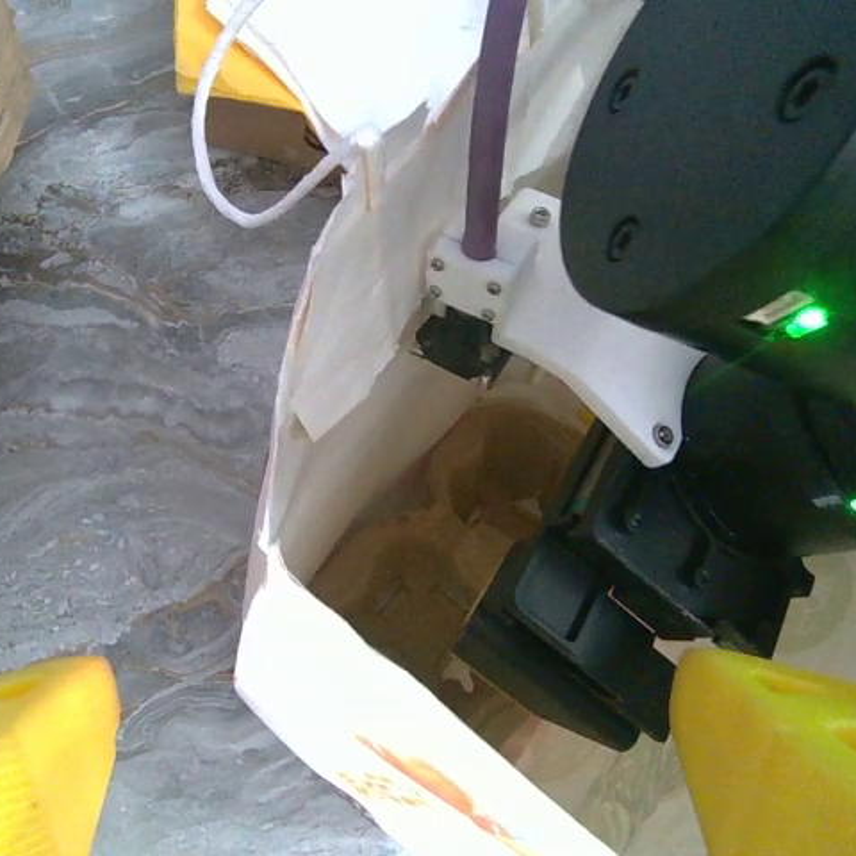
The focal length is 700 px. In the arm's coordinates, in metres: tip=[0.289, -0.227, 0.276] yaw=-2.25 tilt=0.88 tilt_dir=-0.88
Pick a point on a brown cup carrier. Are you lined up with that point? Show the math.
Brown cup carrier: at (405, 578)
Going straight down, the gripper lands at: (263, 719)
Gap right in the image ≈ 0.063 m
Gap up in the image ≈ 0.065 m
Image right, in the arm's axes = (cos(yaw), sin(yaw)) = (cos(-2.25), sin(-2.25)) = (-0.628, -0.778)
Image up, in the arm's axes = (-sin(yaw), cos(yaw)) = (0.778, -0.628)
Move = gap right × image right + gap up × image up = 0.063 × (-0.628, -0.778) + 0.065 × (0.778, -0.628) = (0.011, -0.090) m
Target = tip + move = (0.289, -0.227) + (0.011, -0.090) = (0.300, -0.317) m
Distance to move = √(0.011² + (-0.090)²) = 0.091 m
Lined up (within 0.02 m)? 0.091 ≥ 0.02, so no
